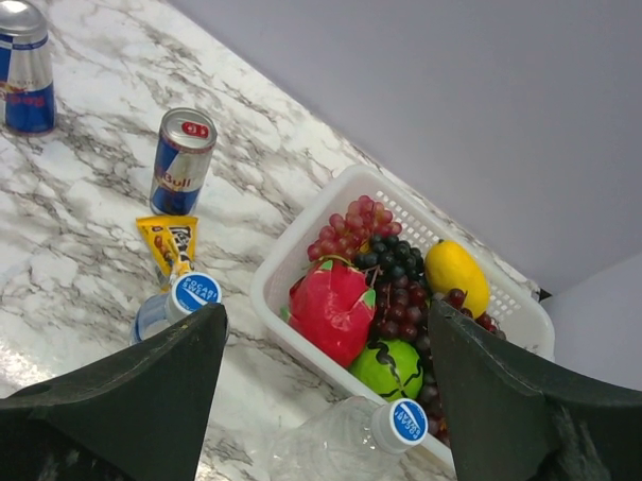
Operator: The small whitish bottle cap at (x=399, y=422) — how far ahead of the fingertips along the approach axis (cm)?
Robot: Around 0.8 cm forward.
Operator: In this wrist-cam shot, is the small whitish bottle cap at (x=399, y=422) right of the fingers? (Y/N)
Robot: Y
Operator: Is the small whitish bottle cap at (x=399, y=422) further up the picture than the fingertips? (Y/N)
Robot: N.
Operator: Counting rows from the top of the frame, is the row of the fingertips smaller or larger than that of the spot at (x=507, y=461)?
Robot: The row number is smaller for the fingertips.
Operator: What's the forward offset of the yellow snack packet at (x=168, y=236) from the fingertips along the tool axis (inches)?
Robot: Close to 8.8 in.
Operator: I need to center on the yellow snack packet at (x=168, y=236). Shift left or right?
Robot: Left, that's it.
